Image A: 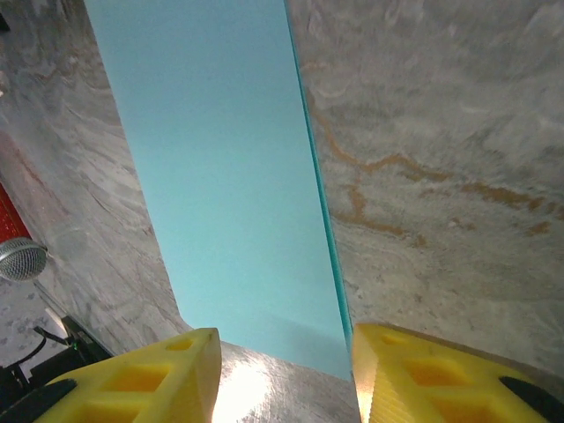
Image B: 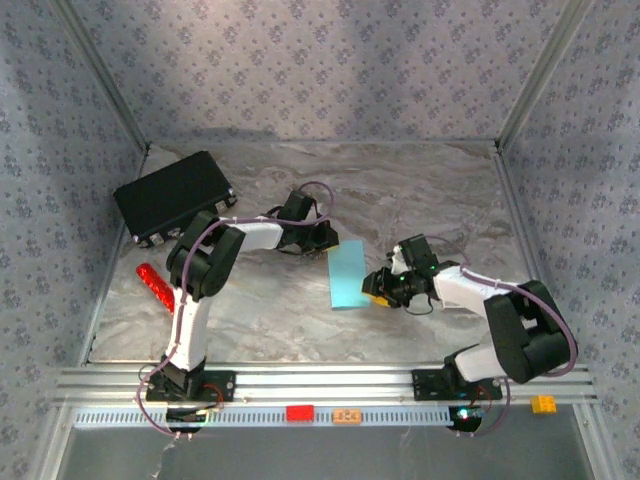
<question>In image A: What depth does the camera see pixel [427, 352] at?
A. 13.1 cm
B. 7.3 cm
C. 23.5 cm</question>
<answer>B</answer>
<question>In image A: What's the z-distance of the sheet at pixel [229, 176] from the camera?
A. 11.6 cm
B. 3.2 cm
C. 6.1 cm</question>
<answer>A</answer>
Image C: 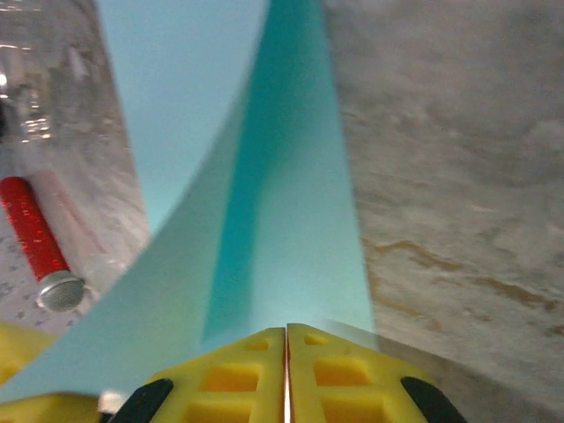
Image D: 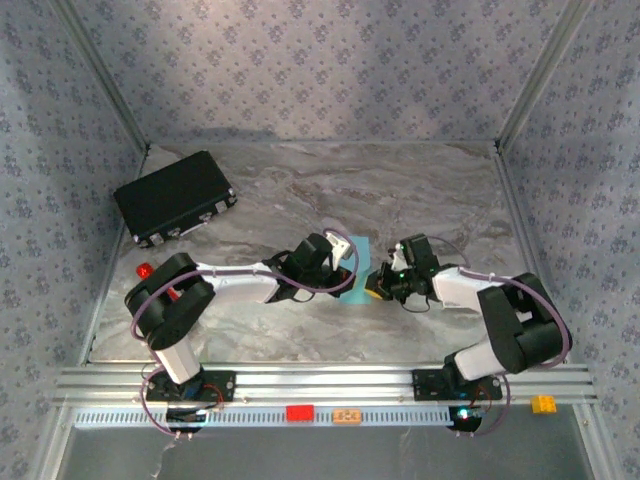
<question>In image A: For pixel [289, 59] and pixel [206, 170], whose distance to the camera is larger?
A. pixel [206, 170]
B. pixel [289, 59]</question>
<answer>A</answer>
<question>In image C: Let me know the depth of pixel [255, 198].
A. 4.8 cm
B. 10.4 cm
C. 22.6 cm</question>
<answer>B</answer>
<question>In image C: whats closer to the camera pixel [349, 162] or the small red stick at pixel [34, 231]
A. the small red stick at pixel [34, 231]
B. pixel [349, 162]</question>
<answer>B</answer>
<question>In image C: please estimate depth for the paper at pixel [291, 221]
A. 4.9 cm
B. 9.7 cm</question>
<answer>B</answer>
